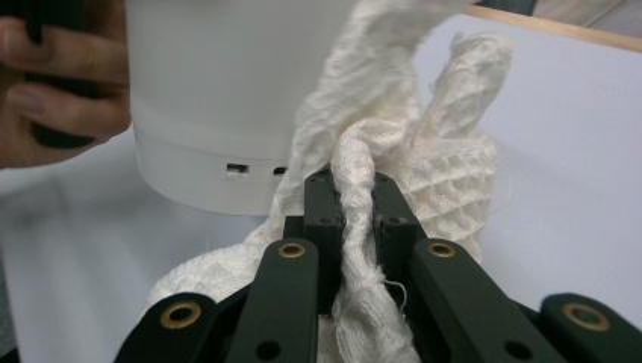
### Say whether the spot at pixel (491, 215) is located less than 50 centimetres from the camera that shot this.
yes

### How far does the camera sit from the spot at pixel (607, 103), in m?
0.26

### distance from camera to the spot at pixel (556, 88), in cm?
28

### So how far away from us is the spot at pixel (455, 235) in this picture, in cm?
12

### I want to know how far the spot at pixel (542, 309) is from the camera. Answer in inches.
2

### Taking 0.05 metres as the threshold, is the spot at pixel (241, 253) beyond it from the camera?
yes

